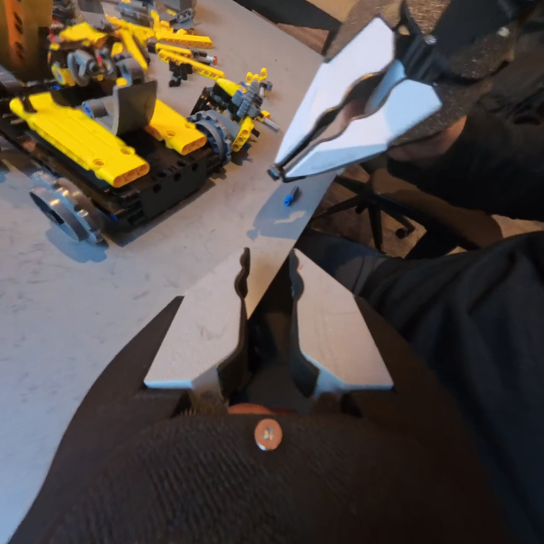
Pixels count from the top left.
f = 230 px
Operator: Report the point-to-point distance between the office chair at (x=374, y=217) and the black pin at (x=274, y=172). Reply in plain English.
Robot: ~107.0 cm
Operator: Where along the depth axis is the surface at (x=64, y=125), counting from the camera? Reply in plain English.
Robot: It's about 12.5 cm away.
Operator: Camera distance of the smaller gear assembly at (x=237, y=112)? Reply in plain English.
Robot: Close to 19.7 cm.
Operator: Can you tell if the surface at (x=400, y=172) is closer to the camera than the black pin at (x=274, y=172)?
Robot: nope
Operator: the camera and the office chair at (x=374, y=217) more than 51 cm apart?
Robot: yep
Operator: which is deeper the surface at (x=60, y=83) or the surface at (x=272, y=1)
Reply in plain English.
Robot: The surface at (x=272, y=1) is farther.
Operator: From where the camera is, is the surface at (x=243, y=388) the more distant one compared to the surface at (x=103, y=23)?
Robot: nope
